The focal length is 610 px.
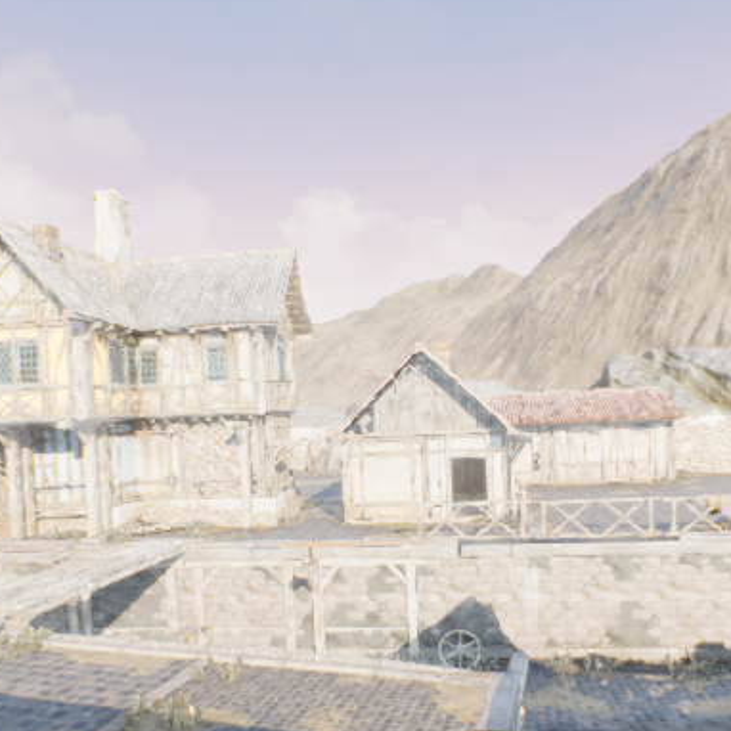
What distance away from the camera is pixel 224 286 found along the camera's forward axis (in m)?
22.9

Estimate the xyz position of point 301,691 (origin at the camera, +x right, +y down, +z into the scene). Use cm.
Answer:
(-90, 461, 821)

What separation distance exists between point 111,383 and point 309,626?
10139 millimetres

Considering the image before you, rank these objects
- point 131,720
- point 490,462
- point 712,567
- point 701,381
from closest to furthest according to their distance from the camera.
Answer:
point 131,720
point 712,567
point 490,462
point 701,381

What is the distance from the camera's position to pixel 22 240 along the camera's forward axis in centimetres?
1960

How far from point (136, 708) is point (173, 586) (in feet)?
35.5

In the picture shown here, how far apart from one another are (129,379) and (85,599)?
7282 millimetres

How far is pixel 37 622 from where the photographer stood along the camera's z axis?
61.7 feet

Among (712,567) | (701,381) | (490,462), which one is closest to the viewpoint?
(712,567)

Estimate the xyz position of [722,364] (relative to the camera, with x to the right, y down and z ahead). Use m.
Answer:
(21.40, 0.07, 35.69)

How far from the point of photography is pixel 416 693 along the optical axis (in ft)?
26.0

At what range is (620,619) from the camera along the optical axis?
15904mm

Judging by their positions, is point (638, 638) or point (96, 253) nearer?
point (638, 638)

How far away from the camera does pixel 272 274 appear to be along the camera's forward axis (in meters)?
22.9

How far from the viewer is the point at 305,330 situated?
84.4 ft

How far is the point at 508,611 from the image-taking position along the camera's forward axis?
53.9 ft

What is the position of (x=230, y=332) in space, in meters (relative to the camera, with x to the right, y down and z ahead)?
(-4.57, -1.01, 21.53)

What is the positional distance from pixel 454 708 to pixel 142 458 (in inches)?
698

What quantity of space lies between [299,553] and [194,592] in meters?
3.51

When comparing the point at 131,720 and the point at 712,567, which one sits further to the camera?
the point at 712,567

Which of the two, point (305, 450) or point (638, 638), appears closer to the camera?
point (638, 638)

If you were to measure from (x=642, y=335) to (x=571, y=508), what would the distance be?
46026 millimetres

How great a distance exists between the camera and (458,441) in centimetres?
2054
